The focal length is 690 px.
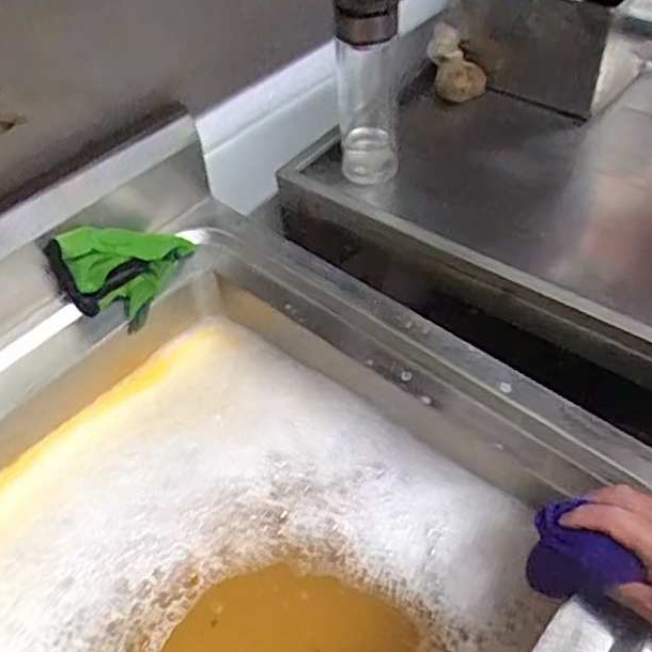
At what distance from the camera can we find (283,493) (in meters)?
0.700

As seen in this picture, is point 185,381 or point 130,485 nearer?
point 130,485

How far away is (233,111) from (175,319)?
30.0 cm

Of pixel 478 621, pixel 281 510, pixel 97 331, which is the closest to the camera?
pixel 478 621

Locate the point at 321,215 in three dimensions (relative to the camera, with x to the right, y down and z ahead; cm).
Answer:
(-0.6, -12.9, 80.2)

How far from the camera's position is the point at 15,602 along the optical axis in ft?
2.088

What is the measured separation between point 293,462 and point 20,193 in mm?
406

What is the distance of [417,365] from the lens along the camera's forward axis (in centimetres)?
69.0

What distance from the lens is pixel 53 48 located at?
1006 mm

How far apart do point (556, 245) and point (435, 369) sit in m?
0.344

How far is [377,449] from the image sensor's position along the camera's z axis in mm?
716

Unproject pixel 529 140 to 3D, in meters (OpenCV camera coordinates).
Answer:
(0.256, -0.234, 0.868)

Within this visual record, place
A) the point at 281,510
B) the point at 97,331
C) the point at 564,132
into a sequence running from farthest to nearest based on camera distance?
the point at 564,132 > the point at 97,331 > the point at 281,510

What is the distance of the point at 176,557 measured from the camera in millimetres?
666

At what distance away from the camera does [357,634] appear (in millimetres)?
620

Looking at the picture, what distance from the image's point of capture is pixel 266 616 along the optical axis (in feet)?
2.085

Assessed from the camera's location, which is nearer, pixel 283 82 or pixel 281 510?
pixel 281 510

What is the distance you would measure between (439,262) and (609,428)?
0.228 m

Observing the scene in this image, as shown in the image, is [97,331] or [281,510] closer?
[281,510]

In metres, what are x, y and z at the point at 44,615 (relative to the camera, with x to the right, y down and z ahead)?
(-0.255, 0.262, 0.629)

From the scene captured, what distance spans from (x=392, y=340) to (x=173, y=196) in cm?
34.8

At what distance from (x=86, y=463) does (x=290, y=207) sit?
0.372 metres

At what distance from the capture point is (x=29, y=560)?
0.657 metres
